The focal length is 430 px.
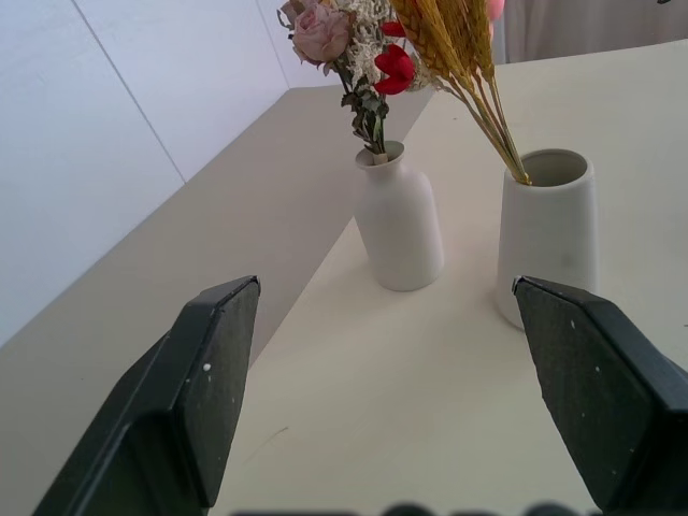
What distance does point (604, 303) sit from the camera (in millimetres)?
75

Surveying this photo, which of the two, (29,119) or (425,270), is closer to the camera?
(425,270)

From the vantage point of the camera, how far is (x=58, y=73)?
23.61 inches

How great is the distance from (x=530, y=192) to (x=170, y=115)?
27.21 inches

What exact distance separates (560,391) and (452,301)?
1.094 feet

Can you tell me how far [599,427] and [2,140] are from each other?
71.7 cm

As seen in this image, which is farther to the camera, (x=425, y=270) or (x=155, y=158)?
(x=155, y=158)

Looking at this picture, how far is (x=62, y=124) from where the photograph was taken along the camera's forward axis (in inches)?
24.06

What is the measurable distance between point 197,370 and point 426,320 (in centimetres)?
35.7

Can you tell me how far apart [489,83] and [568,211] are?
9.8 cm

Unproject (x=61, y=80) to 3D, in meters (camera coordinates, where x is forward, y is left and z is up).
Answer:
(0.603, 0.409, 0.262)

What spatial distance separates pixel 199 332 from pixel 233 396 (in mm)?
20

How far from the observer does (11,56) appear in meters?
0.55

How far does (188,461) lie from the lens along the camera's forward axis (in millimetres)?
63

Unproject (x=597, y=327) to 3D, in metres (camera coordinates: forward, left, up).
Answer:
(0.071, -0.043, -0.011)

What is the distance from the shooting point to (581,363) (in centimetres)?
7.6

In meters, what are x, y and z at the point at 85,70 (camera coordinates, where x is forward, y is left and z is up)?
(0.630, 0.391, 0.288)

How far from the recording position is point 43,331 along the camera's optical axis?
22.83 inches

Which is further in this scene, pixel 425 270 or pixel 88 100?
pixel 88 100

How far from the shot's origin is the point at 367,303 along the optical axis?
1.450 ft

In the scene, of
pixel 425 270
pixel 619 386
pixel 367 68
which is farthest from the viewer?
pixel 425 270

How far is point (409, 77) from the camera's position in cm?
28.6

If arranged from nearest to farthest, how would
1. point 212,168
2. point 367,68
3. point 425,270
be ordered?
point 367,68 < point 425,270 < point 212,168
